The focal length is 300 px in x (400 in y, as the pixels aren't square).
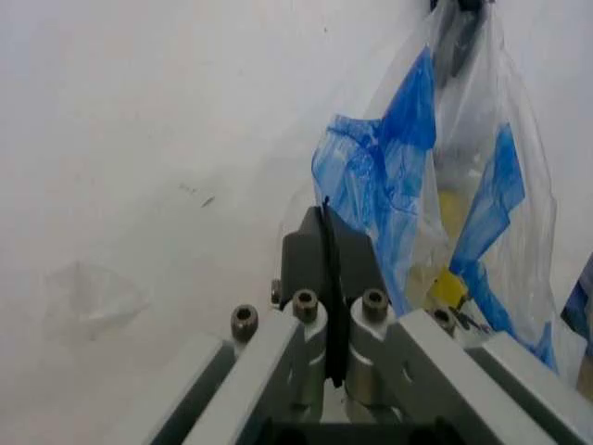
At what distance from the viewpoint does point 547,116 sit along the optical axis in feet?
1.293

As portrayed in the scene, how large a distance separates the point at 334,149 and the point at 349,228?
0.145ft

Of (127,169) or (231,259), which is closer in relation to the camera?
(127,169)

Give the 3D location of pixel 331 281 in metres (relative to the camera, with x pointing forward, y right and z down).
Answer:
(0.099, 0.012, 0.014)

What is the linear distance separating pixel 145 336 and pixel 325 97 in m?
0.248

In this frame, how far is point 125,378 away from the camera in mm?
314

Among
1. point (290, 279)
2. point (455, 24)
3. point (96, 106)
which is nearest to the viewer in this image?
point (290, 279)

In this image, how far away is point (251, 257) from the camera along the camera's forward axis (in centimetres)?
31.1

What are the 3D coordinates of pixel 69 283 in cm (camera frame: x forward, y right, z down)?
(25.3, -19.2, 3.7)

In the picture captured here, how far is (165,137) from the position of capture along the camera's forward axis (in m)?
0.235

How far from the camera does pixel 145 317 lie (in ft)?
0.963

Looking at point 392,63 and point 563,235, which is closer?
point 392,63

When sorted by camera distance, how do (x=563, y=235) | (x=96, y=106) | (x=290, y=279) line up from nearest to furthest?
1. (x=290, y=279)
2. (x=96, y=106)
3. (x=563, y=235)

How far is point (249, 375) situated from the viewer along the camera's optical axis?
64mm

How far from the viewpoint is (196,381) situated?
68mm

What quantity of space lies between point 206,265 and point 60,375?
0.518 feet

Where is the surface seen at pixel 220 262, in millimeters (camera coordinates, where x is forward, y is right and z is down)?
(301, -74, 28)

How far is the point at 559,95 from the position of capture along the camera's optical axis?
1.266 feet

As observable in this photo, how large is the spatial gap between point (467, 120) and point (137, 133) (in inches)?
12.58

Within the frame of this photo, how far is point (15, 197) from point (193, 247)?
5.09 inches

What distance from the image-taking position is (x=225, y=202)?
0.907 ft

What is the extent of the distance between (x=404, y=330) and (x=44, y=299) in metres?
0.299

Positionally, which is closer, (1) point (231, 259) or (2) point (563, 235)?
(1) point (231, 259)
